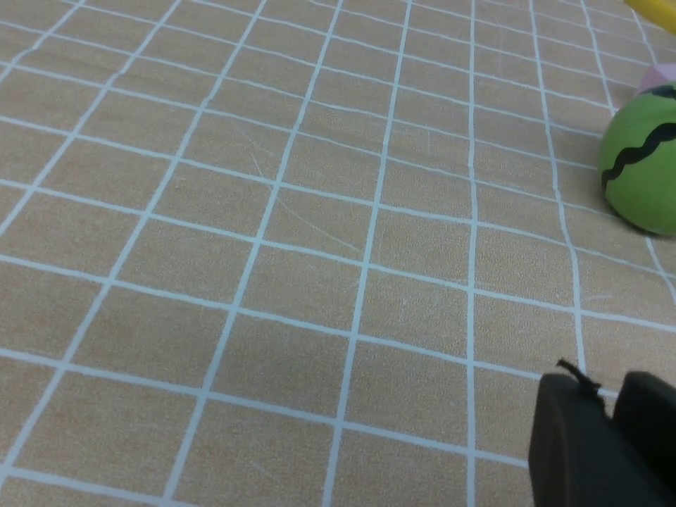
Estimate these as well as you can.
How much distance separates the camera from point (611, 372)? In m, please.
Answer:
0.261m.
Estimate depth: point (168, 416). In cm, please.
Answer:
21.1cm.
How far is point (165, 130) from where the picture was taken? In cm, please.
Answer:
31.2cm.
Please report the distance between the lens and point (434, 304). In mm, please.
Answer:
268mm.
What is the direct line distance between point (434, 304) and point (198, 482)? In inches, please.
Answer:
4.7in.
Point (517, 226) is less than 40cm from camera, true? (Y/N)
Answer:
Y.
